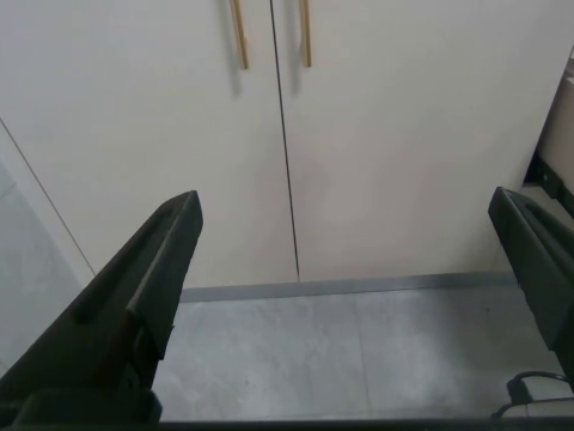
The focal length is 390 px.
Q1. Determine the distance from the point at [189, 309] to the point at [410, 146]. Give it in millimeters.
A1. 611mm.

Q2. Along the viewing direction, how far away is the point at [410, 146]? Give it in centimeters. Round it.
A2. 61cm.

